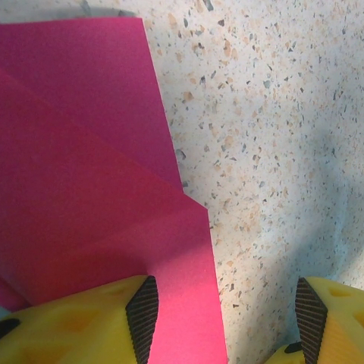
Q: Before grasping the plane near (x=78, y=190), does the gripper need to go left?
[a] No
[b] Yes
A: [b]
